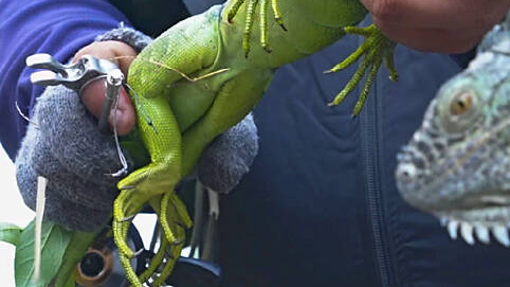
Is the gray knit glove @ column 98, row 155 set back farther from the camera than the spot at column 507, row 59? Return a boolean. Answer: True
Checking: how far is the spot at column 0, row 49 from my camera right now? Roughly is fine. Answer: 100 cm.
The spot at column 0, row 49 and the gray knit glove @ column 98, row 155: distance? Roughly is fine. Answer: 19 cm.
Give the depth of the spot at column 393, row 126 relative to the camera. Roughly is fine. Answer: 93 cm.
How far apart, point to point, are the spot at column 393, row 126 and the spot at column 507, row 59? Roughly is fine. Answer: 39 cm.
